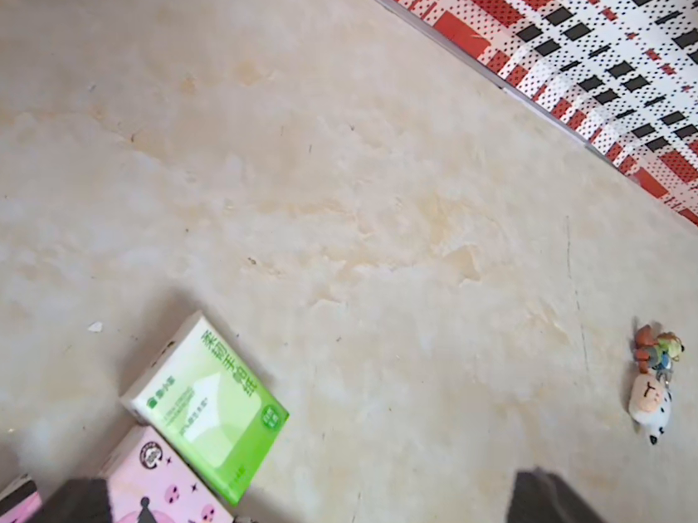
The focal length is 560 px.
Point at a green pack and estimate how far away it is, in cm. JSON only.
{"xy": [197, 395], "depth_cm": 27.9}
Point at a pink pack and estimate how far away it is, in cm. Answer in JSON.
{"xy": [170, 516], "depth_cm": 25.6}
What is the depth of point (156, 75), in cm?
35.1
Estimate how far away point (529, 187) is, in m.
0.565
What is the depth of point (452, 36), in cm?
60.0
